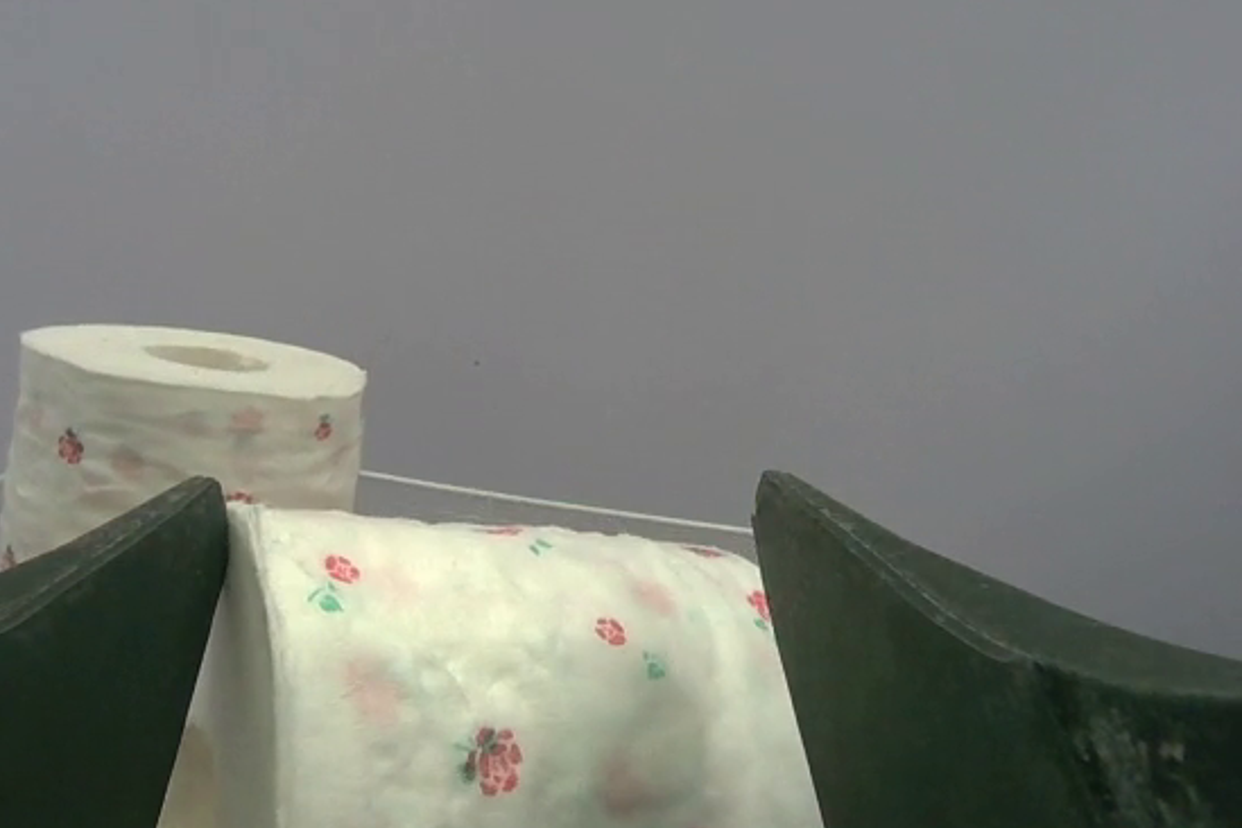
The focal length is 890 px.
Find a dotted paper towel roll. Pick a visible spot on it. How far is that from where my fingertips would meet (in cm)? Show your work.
Where the fingertips would meet: pixel (489, 495), depth ~ 14.9 cm
Dotted paper towel roll: pixel (130, 412), depth ~ 23.9 cm
Forward = object depth - fingertip depth = 23.9 - 14.9 = 9.0 cm
Right of the fingertips ~ -10.1 cm
Down from the fingertips ~ -1.0 cm
Total distance = sqrt(forward**2 + right**2 + down**2) = sqrt(9.0**2 + (-10.1)**2 + (-1.0)**2) = 13.6 cm
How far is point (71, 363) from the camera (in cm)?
24.1
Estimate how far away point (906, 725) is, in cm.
9.2
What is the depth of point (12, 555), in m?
0.259
